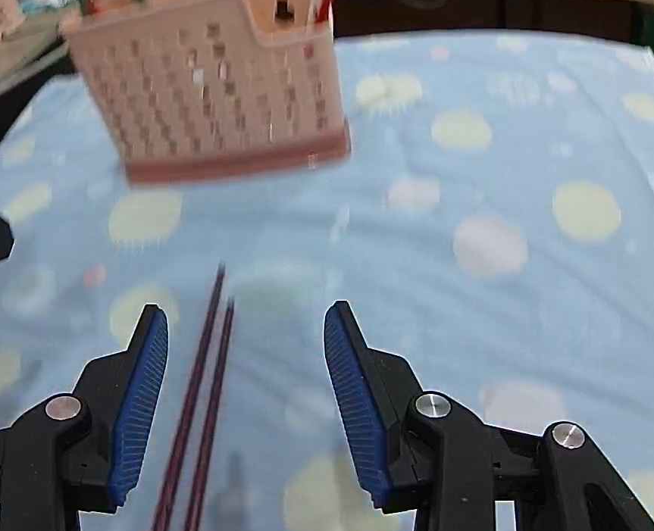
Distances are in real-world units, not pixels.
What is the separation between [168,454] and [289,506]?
6.7cm

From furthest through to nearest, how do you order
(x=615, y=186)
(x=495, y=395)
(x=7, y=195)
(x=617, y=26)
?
(x=617, y=26) → (x=7, y=195) → (x=615, y=186) → (x=495, y=395)

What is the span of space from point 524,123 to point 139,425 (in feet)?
1.19

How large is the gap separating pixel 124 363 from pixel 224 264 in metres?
0.20

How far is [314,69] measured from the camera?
29.1cm

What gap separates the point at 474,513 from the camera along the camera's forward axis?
2.39 inches

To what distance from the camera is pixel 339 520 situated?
0.19 metres

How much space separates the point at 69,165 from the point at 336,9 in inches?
19.64

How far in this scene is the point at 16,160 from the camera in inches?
16.27

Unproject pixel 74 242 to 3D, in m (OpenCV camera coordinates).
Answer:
(-0.191, -0.014, 0.321)

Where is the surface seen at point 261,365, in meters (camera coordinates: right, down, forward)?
(-0.033, 0.054, 0.245)

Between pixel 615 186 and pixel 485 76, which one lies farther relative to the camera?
pixel 485 76

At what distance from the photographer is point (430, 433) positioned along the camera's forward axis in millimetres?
79

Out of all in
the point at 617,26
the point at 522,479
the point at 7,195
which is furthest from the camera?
the point at 617,26

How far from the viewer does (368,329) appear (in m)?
0.25

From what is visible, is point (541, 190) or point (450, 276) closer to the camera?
point (450, 276)

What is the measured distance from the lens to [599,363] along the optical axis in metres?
0.22

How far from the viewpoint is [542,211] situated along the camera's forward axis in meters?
0.29

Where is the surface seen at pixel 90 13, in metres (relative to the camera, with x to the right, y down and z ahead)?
(-0.172, -0.187, 0.280)

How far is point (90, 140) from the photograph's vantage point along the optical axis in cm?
41.4

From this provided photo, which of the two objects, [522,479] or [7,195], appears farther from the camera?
[7,195]

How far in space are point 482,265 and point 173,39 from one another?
0.24 m

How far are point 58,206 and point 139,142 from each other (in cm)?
10.1
